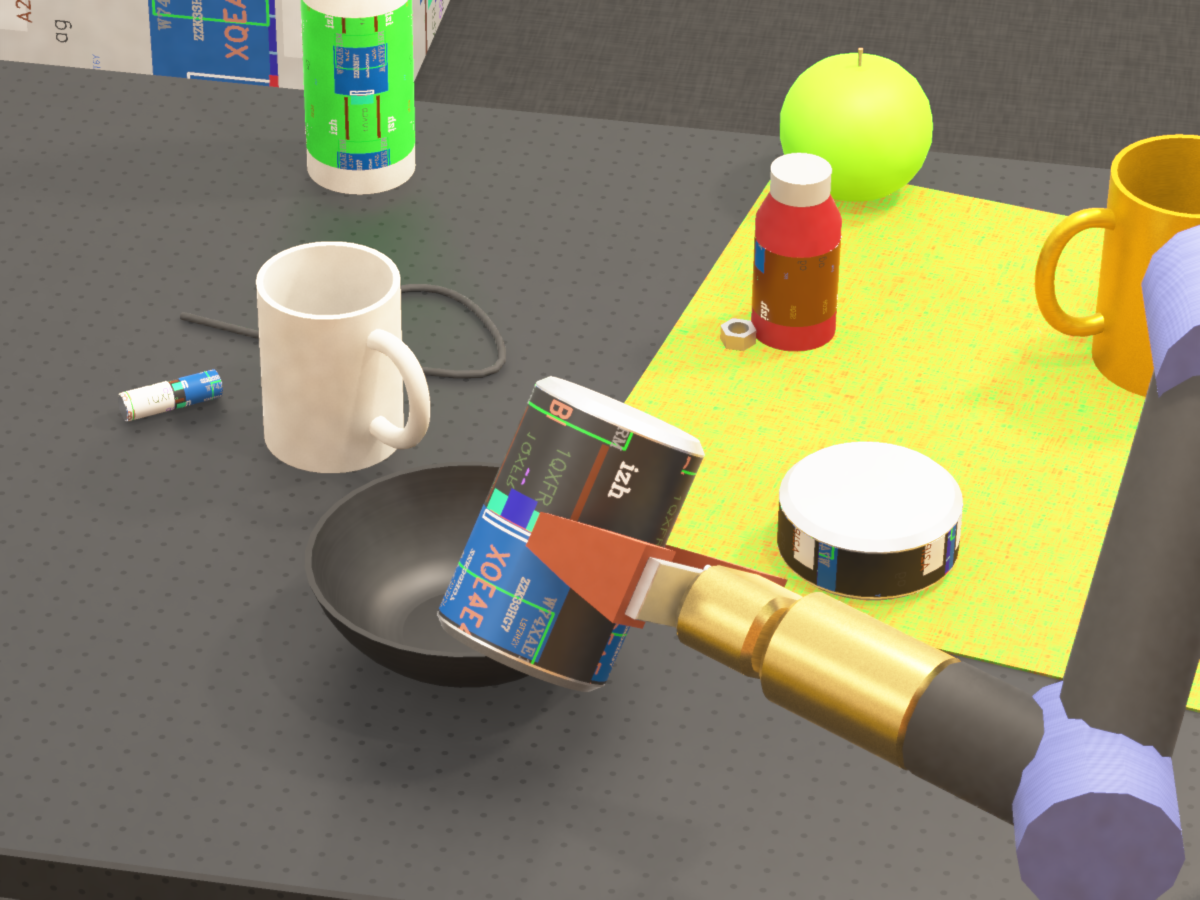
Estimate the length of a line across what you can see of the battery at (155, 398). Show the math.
True span ≈ 5.2 cm
Opposite edges: (119, 408), (221, 382)
Span in pixels = √((221 − 119)² + (408 − 382)²) = 105 px
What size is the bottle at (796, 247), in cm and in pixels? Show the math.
True span ≈ 10.2 cm
Opposite edges: (791, 351), (801, 153)
Span in pixels = √((801 − 791)² + (351 − 153)²) = 198 px
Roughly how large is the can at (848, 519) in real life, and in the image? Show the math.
True span ≈ 8.3 cm
Opposite edges: (778, 516), (960, 526)
Span in pixels = √((960 − 778)² + (526 − 516)²) = 182 px
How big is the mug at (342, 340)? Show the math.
True span ≈ 11.1 cm
Opposite edges: (337, 242), (349, 471)
Span in pixels = √((349 − 337)² + (471 − 242)²) = 229 px
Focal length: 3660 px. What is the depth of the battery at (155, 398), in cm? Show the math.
Depth = focal length × true span / span in pixels = 3660 × 5.2 / 105 = 181.3 cm
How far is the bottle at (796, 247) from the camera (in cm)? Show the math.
Depth = focal length × true span / span in pixels = 3660 × 10.2 / 198 = 188.5 cm
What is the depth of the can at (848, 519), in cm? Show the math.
Depth = focal length × true span / span in pixels = 3660 × 8.3 / 182 = 166.9 cm
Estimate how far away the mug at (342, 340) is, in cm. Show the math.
Depth = focal length × true span / span in pixels = 3660 × 11.1 / 229 = 177.4 cm
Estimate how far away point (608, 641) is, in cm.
145.9
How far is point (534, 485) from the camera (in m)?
1.446
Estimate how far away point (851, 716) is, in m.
1.383
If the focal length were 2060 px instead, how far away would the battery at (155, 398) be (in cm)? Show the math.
Depth = focal length × true span / span in pixels = 2060 × 5.2 / 105 = 102.0 cm
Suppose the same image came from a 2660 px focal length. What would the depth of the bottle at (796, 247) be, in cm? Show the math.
Depth = focal length × true span / span in pixels = 2660 × 10.2 / 198 = 137.0 cm
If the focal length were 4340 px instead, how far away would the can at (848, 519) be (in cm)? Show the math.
Depth = focal length × true span / span in pixels = 4340 × 8.3 / 182 = 197.9 cm
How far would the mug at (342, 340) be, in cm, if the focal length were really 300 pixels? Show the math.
Depth = focal length × true span / span in pixels = 300 × 11.1 / 229 = 14.5 cm
